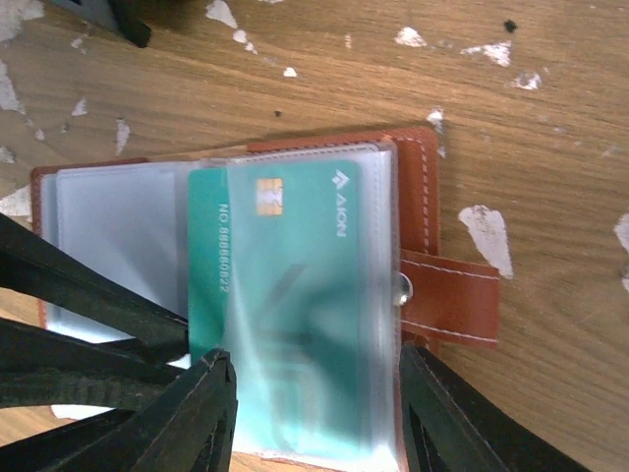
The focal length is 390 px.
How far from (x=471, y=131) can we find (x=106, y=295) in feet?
0.379

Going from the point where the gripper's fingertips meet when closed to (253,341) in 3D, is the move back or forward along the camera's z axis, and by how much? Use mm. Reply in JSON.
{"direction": "forward", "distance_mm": 24}

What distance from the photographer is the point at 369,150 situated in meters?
0.106

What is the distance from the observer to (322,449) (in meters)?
0.114

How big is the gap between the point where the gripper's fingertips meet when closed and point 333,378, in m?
0.019

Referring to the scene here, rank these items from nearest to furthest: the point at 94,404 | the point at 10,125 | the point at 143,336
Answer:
the point at 94,404 → the point at 143,336 → the point at 10,125

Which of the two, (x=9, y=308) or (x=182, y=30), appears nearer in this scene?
(x=182, y=30)

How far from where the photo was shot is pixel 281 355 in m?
0.117

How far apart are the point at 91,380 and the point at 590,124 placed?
139mm

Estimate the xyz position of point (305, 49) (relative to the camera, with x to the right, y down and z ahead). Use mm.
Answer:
(-4, -61, 124)

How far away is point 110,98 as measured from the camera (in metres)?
0.149

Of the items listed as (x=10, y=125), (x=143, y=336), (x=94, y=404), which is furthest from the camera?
(x=10, y=125)

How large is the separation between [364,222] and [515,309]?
0.049m

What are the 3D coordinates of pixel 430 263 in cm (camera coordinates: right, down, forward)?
(3.2, 0.7, 10.5)

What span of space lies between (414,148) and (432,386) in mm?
63

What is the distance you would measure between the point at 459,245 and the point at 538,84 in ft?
0.159

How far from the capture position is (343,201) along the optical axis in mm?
108

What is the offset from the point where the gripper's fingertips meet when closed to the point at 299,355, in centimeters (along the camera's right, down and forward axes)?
(-0.5, 0.2, 1.9)

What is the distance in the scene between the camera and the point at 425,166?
10.6 cm

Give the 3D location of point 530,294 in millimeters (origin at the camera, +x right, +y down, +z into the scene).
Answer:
(60, 16, 106)

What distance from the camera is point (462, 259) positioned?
0.111m

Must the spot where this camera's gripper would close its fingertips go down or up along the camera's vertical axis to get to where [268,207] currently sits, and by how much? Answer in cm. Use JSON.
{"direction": "up", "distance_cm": 4.2}

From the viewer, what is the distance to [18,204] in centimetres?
16.7

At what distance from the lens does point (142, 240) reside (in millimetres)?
136

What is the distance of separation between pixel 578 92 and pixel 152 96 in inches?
5.44

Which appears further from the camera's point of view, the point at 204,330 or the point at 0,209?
the point at 0,209

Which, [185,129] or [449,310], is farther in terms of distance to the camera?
[185,129]
